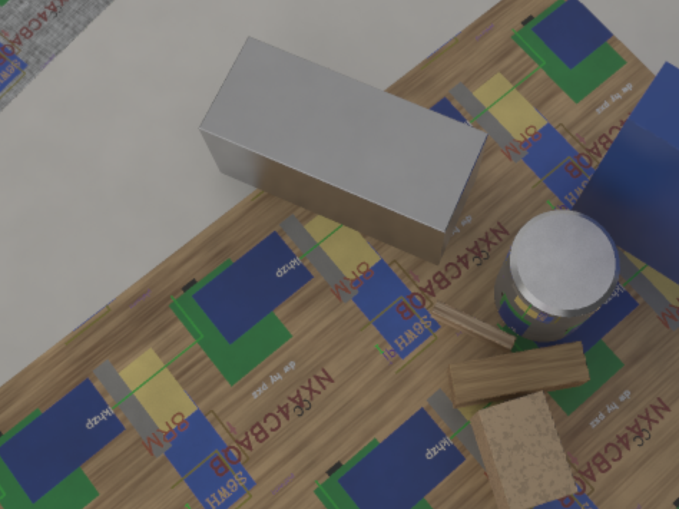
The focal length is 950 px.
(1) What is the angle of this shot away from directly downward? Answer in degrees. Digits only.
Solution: 15
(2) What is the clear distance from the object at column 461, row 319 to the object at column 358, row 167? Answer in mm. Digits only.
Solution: 31
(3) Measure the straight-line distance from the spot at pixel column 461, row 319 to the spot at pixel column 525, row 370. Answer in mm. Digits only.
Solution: 61
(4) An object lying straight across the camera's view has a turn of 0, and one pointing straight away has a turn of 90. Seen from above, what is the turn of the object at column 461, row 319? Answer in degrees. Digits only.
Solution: 27
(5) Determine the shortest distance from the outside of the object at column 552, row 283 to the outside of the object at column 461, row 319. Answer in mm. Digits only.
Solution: 6
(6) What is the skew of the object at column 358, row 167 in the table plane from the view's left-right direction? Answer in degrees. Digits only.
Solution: 25
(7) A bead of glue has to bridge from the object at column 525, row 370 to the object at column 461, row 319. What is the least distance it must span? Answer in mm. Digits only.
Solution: 5
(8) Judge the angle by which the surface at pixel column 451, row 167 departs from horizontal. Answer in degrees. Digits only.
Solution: 0
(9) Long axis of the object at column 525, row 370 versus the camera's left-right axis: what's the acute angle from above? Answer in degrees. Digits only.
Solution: 9
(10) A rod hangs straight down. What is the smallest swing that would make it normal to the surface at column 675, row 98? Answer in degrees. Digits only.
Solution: 0
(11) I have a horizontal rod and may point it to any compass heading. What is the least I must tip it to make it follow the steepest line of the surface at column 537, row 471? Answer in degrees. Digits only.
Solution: 0
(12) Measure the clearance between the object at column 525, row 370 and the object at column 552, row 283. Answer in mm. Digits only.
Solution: 8
